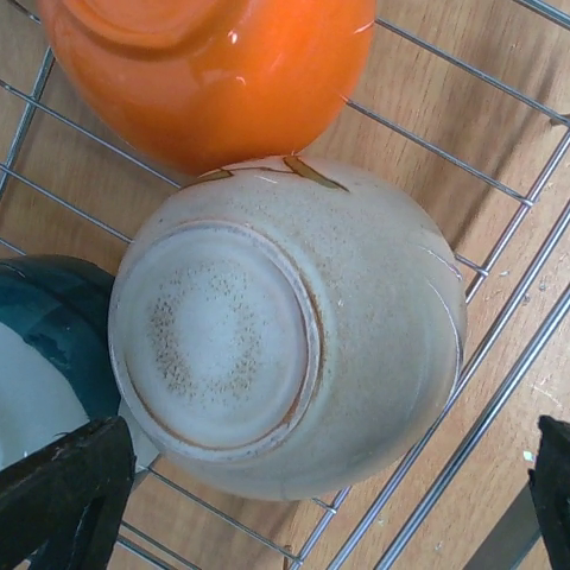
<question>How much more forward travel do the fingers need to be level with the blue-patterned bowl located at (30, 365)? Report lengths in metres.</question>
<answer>0.045 metres in the pointing direction.</answer>
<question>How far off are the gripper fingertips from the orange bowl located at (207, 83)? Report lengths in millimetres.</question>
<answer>105 millimetres from the fingertips.</answer>
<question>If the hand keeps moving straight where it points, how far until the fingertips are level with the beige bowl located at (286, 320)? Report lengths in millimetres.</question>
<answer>21 millimetres from the fingertips.</answer>
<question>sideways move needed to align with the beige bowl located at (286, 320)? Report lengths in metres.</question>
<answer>0.010 metres left.</answer>
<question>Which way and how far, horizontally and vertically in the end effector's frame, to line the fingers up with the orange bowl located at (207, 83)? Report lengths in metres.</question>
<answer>In the end effector's frame, pointing the fingers straight at the orange bowl located at (207, 83) calls for a shift of 0.036 metres left and 0.065 metres up.</answer>
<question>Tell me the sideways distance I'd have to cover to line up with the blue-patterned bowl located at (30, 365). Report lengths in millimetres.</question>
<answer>94 millimetres left to line up with the blue-patterned bowl located at (30, 365).</answer>
